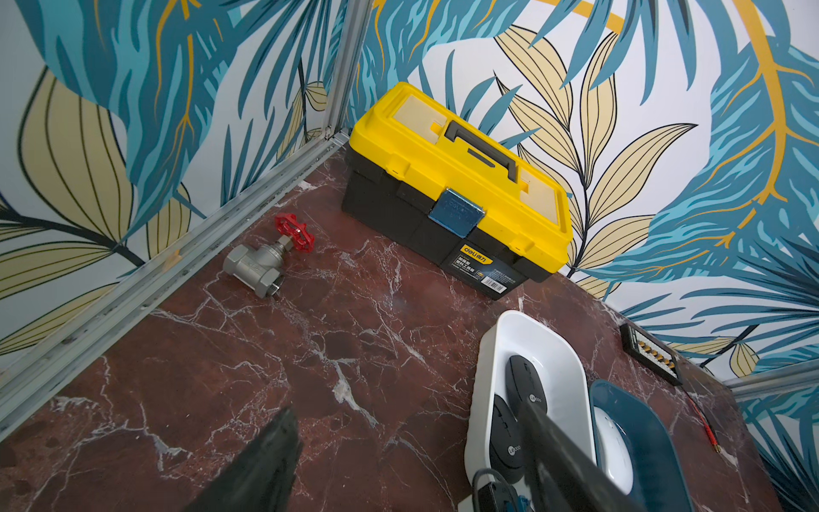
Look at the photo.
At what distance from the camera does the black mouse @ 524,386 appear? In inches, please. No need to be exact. 17in
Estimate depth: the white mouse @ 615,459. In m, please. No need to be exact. 0.43m
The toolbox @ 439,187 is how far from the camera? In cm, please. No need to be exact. 39cm
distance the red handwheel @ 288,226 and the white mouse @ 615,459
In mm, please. 576mm
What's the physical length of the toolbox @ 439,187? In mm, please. 345mm
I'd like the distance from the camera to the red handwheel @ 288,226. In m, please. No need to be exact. 0.39m
